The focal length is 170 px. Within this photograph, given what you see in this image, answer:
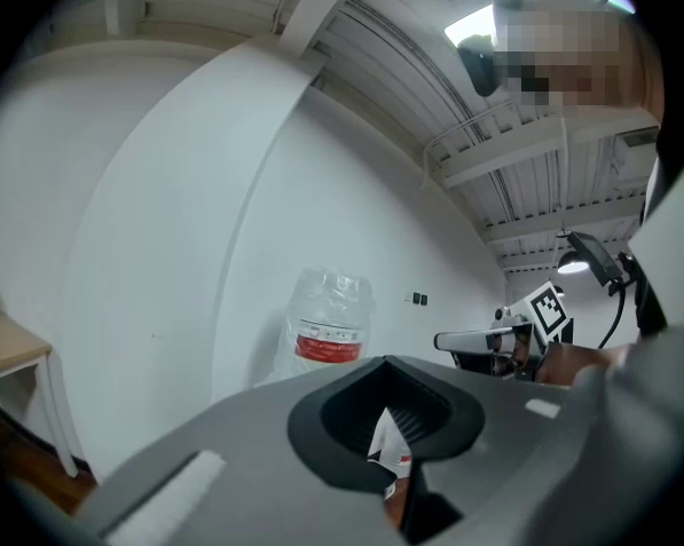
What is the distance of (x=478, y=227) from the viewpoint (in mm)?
2631

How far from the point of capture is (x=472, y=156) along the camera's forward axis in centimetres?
138.7

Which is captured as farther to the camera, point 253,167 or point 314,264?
point 314,264

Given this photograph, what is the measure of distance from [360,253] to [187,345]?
3.150ft

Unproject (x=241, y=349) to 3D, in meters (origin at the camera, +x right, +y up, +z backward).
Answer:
(-0.442, -0.336, -0.654)

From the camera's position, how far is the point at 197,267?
0.41 meters

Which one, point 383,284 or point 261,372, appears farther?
point 383,284

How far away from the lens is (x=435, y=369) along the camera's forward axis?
7.6 cm

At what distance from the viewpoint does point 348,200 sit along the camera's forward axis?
3.498ft

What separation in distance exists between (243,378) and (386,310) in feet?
3.12

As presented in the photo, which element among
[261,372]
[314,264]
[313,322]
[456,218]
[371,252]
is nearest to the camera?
[313,322]

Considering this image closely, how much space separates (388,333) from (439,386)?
3.990 ft

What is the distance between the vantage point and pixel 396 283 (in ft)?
4.12

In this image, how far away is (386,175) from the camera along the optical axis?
130.6 cm

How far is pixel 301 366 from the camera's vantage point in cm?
41.7

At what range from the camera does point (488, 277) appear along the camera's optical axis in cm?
284.8

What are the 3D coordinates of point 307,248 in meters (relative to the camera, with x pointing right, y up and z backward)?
(-0.179, 0.126, -0.885)

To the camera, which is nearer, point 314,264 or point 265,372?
point 265,372

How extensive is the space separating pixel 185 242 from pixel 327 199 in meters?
0.77

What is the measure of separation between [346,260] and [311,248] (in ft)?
0.76

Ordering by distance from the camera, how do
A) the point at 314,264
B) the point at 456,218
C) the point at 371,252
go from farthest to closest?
the point at 456,218 → the point at 371,252 → the point at 314,264

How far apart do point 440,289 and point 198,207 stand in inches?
76.24

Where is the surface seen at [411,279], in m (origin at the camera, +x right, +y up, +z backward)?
(0.577, -0.056, -1.363)
